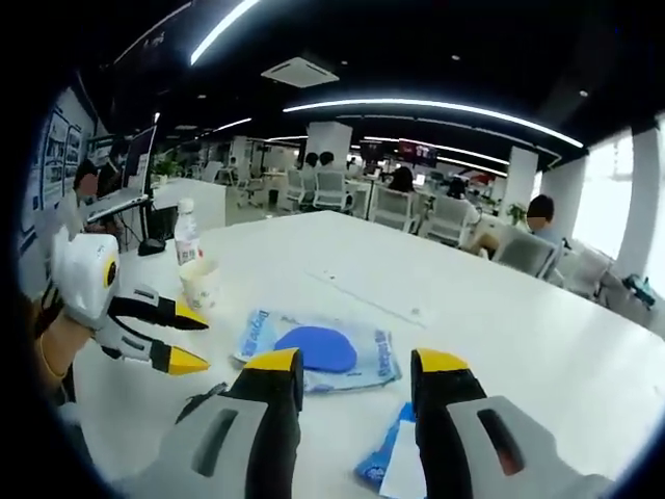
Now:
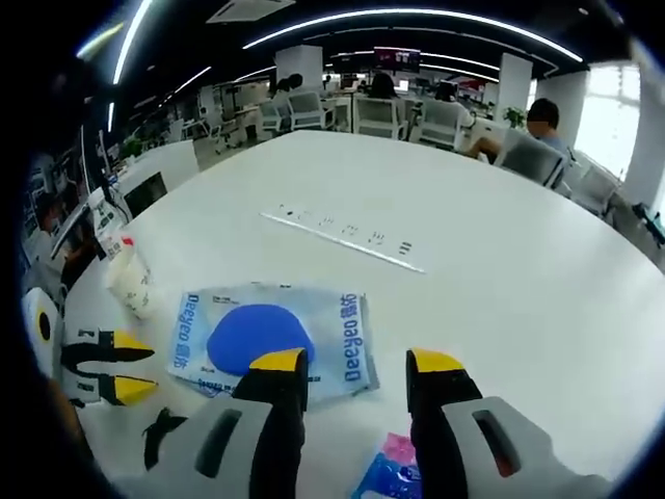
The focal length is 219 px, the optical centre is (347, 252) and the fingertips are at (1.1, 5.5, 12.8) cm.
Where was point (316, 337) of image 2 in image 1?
[359, 351]
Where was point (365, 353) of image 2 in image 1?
[392, 360]
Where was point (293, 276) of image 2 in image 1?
[340, 314]
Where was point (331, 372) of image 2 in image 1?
[369, 370]
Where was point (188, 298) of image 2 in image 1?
[259, 313]
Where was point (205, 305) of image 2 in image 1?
[273, 320]
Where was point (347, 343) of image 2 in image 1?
[380, 354]
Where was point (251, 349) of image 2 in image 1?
[313, 353]
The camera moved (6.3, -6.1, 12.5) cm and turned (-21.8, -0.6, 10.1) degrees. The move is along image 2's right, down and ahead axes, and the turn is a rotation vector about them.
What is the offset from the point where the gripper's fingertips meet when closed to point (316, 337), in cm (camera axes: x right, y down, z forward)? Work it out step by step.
Match in image 1: (359, 351)
Lens distortion: small
With the camera's turn undone = (359, 351) rotated by (21.8, 0.6, -10.1) degrees = (369, 259)
Disparity in y = 259 - 337 = -78 px
Pixels from centre = 259 - 252 = 7 px
Depth = (focal length · move down - pixels from centre · move ahead) / disparity = (219 · (-6.1) - 7 · 12.5) / (-78) = (-1335.9 - 87.5) / (-78) = -1423.4 / (-78) = 18.2 cm
Right of the camera ≈ -2.8 cm
Down from the camera ≈ 7.6 cm
From the fingertips = (right, down, depth) - fingertips = (-2.8, 7.6, 18.2) - (1.1, 5.5, 12.8) = (-3.9, 2.1, 5.4) cm
Between the fingers? no
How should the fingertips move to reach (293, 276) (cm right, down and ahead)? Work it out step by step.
Match in image 1: (340, 314)
Lens distortion: small
With the camera's turn undone = (340, 314) rotated by (21.8, 0.6, -10.1) degrees = (346, 229)
Disparity in x = 346 - 293 = 53 px
Pixels from centre = 346 - 347 = -1 px
Depth = (focal length · move right - pixels from centre · move ahead) / disparity = (219 · 6.3 - (-1) · 12.5) / 53 = (1379.7 - (-12.5)) / 53 = 1392.2 / 53 = 26.3 cm
Right of the camera = (x - centre x) · depth / focal length = (293 - 347) · 26.3 / 219 = -6.5 cm
Down from the camera = (y - centre y) · depth / focal length = (276 - 252) · 26.3 / 219 = 2.9 cm
From the fingertips = (right, down, depth) - fingertips = (-6.5, 2.9, 26.3) - (1.1, 5.5, 12.8) = (-7.6, -2.6, 13.5) cm
Between the fingers? no
